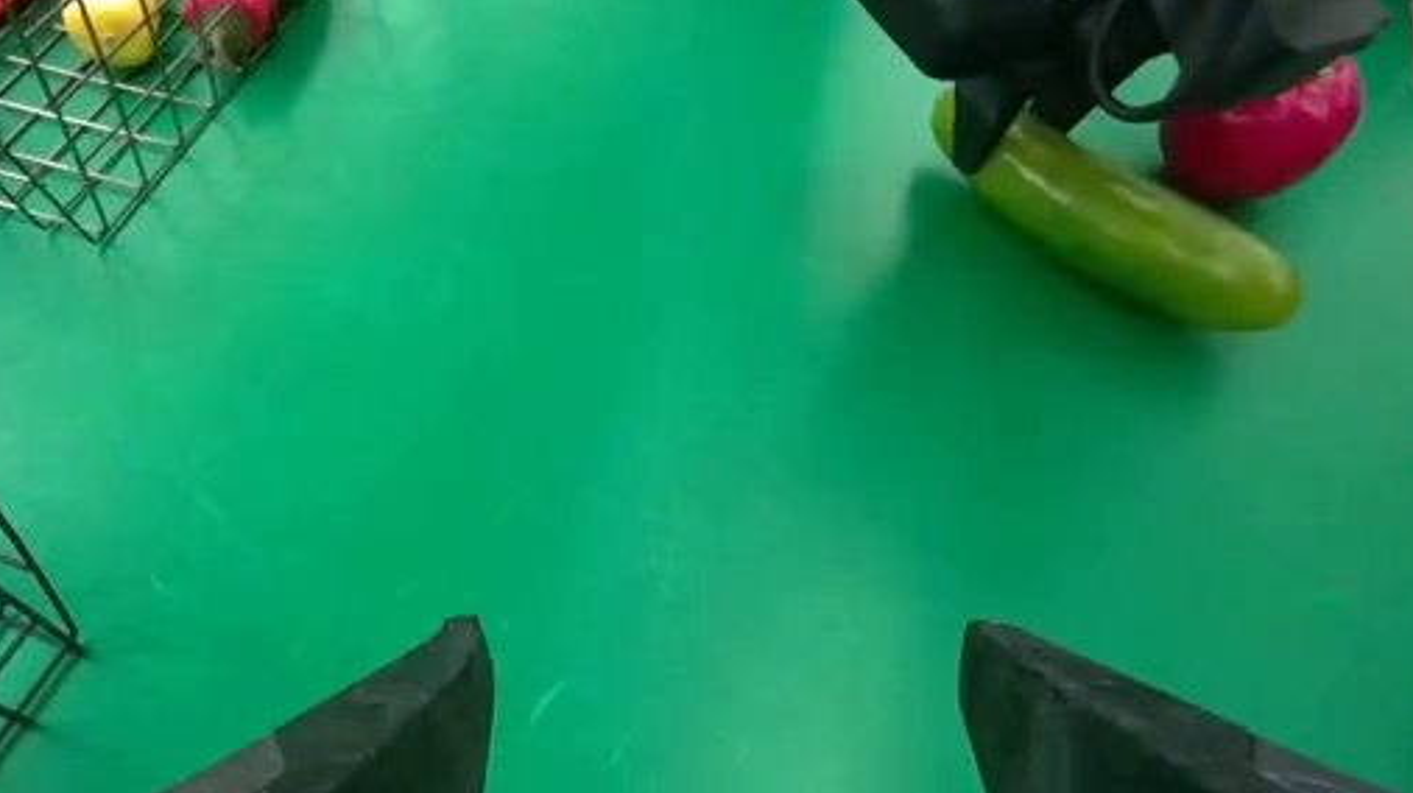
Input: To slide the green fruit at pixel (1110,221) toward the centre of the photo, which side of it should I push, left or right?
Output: right
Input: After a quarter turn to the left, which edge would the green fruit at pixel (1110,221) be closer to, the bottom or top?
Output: top
